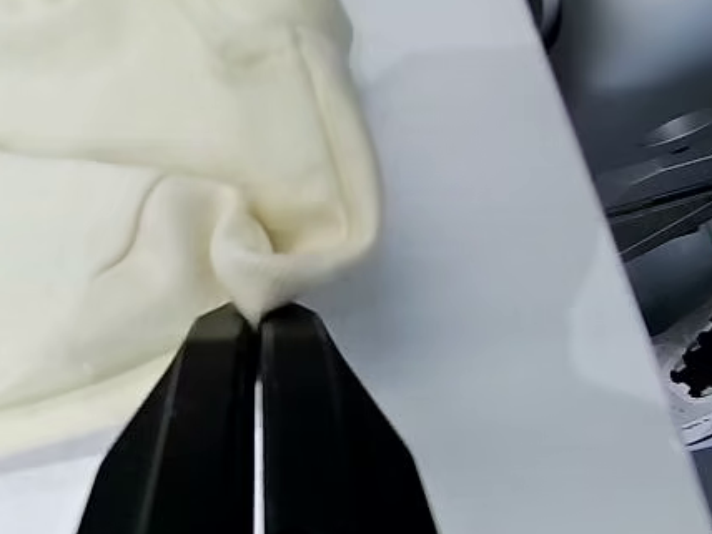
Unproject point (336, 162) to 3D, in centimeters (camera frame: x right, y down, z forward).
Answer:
(-0.4, -2.1, 10.1)

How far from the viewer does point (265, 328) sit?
0.077 metres

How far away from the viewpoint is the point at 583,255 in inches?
5.50

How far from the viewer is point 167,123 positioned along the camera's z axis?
11.2 centimetres

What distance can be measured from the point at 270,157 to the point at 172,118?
0.096 ft

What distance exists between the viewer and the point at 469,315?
13.5 centimetres

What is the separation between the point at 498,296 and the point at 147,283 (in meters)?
0.088

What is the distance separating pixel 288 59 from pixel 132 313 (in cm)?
6.4

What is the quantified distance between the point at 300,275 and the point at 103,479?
0.142ft

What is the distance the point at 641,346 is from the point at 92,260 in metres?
0.138

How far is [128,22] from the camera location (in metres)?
0.123

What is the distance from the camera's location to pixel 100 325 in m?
0.109

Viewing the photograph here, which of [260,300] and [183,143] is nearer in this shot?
[260,300]

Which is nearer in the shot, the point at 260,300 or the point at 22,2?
the point at 260,300

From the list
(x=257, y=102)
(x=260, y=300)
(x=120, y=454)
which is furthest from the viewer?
(x=257, y=102)

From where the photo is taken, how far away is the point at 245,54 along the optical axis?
4.34 inches

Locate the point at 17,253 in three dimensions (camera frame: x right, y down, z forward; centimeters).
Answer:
(-8.6, -0.4, 12.0)

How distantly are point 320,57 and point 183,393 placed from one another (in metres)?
0.076

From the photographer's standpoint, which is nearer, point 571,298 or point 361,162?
point 361,162

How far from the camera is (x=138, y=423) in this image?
0.199 feet

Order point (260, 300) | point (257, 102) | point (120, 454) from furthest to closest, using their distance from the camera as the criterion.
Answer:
point (257, 102) → point (260, 300) → point (120, 454)

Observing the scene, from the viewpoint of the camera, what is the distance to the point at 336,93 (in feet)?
0.349

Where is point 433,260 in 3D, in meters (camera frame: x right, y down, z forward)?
(0.020, -0.002, 0.135)
